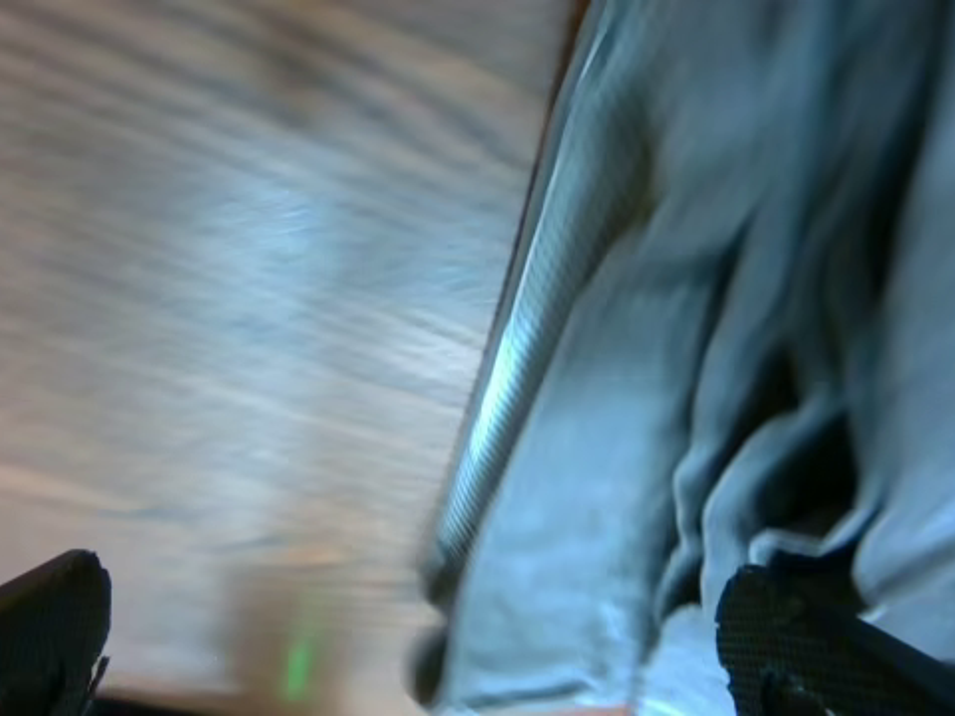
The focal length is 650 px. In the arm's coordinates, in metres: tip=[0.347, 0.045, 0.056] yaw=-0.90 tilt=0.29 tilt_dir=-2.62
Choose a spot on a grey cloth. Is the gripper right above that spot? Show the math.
Grey cloth: pixel (794, 406)
Where the gripper would land: (428, 315)
Error right in the picture ~ 0.085 m
Error up in the picture ~ -0.017 m
Picture right, in the arm's axes = (cos(yaw), sin(yaw)) = (cos(-0.90), sin(-0.90)) = (0.622, -0.783)
Picture up, in the arm's axes = (-sin(yaw), cos(yaw)) = (0.783, 0.622)
Move = error right * picture right + error up * picture up = 0.085 * (0.622, -0.783) + (-0.017) * (0.783, 0.622) = (0.040, -0.077) m
New position = tip + move = (0.347, 0.045) + (0.040, -0.077) = (0.387, -0.032) m
Distance to move = sqrt(0.040**2 + (-0.077)**2) = 0.087 m
Lined up (within 0.02 m)? 0.087 >= 0.02, so no
